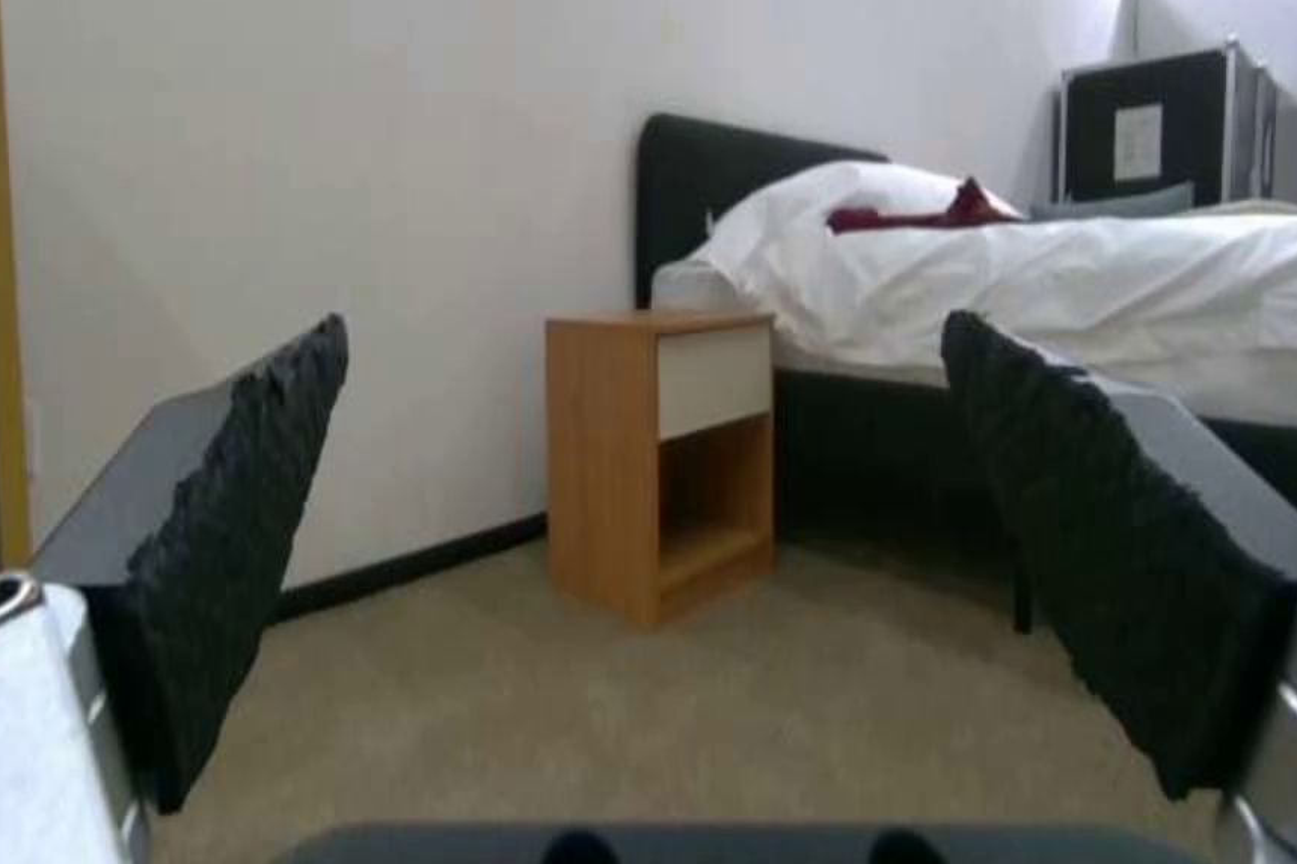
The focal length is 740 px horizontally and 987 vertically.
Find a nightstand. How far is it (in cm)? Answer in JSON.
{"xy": [661, 395], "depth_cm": 137.6}
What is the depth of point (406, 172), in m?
1.60
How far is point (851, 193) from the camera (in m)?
1.85
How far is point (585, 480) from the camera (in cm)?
152.1
